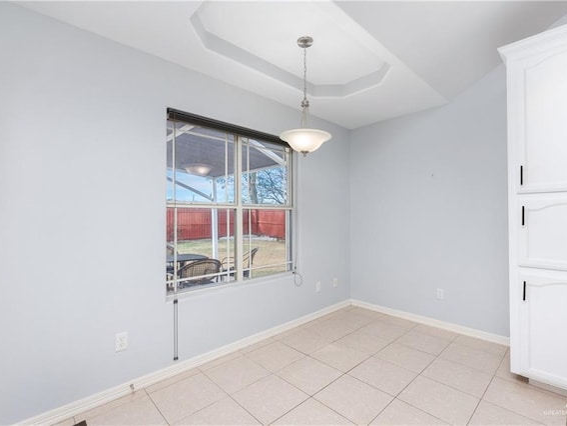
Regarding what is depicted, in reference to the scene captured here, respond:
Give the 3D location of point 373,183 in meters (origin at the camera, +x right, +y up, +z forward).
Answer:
(1.19, 0.39, 3.94)

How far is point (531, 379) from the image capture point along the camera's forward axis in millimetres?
2179

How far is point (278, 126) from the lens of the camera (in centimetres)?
324

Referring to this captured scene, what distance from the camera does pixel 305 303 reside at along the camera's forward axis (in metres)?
3.54

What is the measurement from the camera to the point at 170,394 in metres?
2.12

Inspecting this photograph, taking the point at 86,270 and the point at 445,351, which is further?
the point at 445,351

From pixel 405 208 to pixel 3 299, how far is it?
370 cm

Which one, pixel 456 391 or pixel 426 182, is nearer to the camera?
pixel 456 391

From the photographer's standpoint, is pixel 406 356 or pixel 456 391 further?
pixel 406 356

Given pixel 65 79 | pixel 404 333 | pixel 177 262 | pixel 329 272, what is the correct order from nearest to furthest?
1. pixel 65 79
2. pixel 177 262
3. pixel 404 333
4. pixel 329 272

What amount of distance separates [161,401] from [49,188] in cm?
159

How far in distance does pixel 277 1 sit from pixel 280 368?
2722 millimetres

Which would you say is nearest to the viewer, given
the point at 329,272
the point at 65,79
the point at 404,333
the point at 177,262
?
the point at 65,79

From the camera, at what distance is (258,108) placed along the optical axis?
3047mm

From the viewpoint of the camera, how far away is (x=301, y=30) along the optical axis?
7.38ft

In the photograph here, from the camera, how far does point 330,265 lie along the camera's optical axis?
12.7ft

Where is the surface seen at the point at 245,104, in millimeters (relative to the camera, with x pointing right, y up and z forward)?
(-379, 1069, 2927)

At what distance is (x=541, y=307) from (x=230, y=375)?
7.67ft

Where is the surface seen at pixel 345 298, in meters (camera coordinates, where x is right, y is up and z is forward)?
(0.86, -1.18, 4.11)

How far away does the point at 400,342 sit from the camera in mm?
2969

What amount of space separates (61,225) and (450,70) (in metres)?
3.35

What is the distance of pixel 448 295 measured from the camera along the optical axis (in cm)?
332

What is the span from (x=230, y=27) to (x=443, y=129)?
250 centimetres
